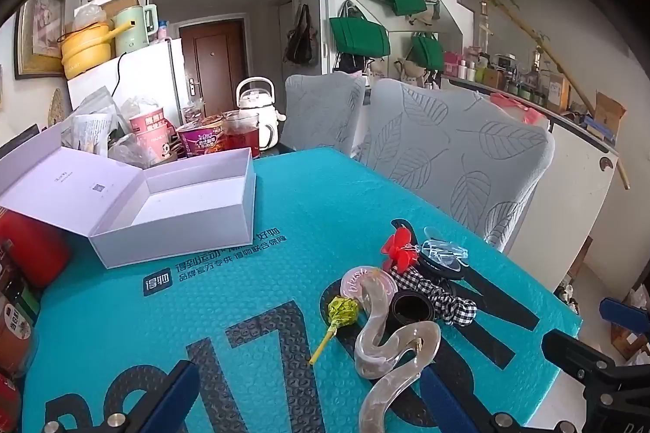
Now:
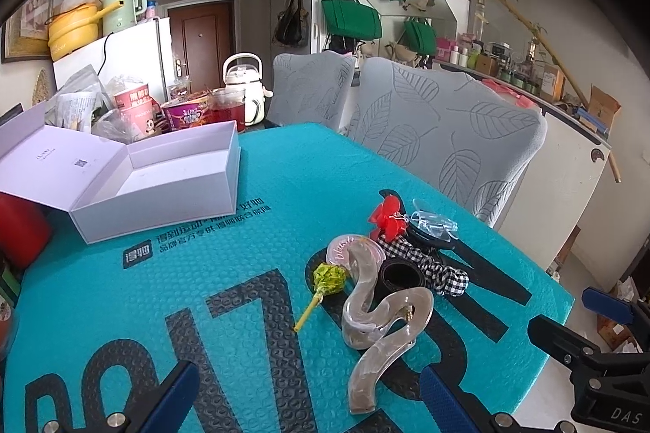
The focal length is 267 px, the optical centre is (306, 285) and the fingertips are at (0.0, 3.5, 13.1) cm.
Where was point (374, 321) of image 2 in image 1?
[385, 354]
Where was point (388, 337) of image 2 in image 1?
[397, 370]
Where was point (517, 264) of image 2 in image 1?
[526, 289]
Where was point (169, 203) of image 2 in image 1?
[187, 232]
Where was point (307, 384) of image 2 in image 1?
[321, 412]
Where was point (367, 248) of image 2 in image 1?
[379, 283]
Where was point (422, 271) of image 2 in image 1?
[432, 302]
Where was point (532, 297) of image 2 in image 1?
[540, 321]
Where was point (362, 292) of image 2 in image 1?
[373, 327]
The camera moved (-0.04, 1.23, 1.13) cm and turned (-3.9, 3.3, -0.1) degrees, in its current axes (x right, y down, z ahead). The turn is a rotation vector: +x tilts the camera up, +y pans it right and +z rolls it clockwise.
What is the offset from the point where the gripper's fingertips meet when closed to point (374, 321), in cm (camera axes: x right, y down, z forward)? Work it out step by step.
In image 1: (385, 354)
Lens distortion: too large to triangulate
Estimated depth ≈ 16.5 cm
Right of the camera = (x - centre x) * depth / focal length = (374 - 306) * 16.5 / 267 = 4.2 cm
Down from the camera = (y - centre y) * depth / focal length = (321 - 285) * 16.5 / 267 = 2.2 cm
Offset = (right, down, depth) - fingertips = (4.2, 2.2, 16.5) - (0.0, 3.5, 13.1) = (4.2, -1.3, 3.4) cm
Is that point where the fingertips would close? no
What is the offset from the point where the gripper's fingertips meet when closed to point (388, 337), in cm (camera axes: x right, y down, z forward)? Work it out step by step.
In image 1: (397, 370)
Lens distortion: too large to triangulate
Estimated depth ≈ 16.0 cm
Right of the camera ≈ 5.1 cm
Down from the camera ≈ 3.3 cm
Offset = (right, down, depth) - fingertips = (5.1, 3.3, 16.0) - (0.0, 3.5, 13.1) = (5.1, -0.2, 2.9) cm
Is that point where the fingertips would close? no
